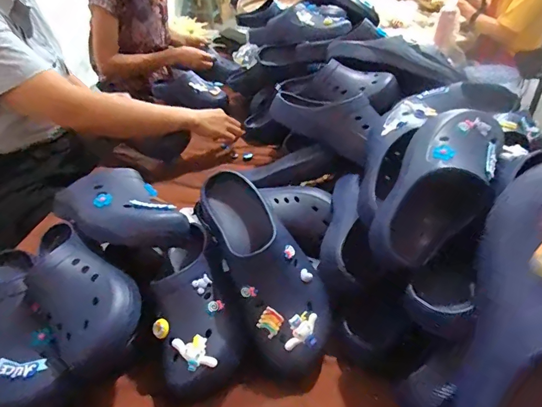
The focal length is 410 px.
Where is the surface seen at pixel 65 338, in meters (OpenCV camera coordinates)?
(-0.250, 0.163, 0.494)

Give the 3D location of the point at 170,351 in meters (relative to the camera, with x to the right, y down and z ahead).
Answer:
(-0.128, 0.188, 0.516)

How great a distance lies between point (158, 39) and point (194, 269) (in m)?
1.178

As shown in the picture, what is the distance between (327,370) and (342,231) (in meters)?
0.198

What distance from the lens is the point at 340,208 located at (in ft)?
2.172

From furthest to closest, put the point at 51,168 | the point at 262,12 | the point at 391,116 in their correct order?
the point at 262,12 > the point at 51,168 > the point at 391,116

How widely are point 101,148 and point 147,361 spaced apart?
0.658 meters

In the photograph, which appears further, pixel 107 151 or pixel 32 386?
pixel 107 151

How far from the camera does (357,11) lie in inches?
49.18

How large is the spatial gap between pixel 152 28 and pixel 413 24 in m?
1.336

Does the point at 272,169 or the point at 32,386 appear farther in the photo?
the point at 272,169

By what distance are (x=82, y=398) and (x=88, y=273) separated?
0.501 ft

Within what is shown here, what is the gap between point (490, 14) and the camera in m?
1.873

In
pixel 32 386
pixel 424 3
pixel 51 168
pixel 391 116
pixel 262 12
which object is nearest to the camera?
pixel 32 386

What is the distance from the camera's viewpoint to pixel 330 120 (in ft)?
2.476

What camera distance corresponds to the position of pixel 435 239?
0.533m

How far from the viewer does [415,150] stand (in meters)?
0.557

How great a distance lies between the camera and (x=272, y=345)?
53.1 centimetres

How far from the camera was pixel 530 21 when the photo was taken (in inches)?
68.21

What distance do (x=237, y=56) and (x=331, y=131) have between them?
40.38 inches

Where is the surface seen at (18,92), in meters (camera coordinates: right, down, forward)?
(-0.500, -0.219, 0.804)

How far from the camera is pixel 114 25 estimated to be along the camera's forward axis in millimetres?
1374

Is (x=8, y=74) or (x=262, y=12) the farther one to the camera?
(x=262, y=12)
